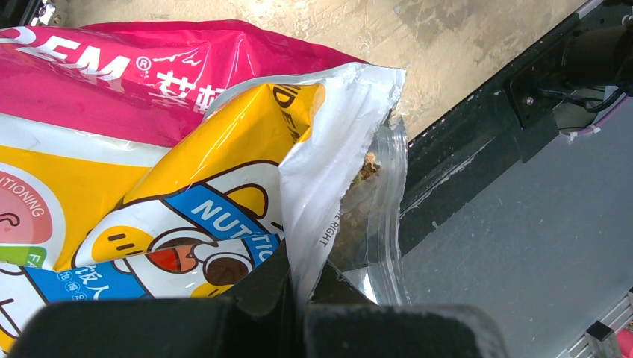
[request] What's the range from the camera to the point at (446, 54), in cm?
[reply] 34.2 cm
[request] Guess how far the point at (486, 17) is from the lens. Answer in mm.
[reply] 346 mm
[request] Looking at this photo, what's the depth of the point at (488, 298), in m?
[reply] 0.453 m
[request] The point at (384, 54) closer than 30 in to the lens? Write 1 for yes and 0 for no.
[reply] 1
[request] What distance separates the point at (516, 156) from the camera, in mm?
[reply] 403 mm
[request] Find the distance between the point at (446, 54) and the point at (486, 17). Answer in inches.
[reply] 2.4 in
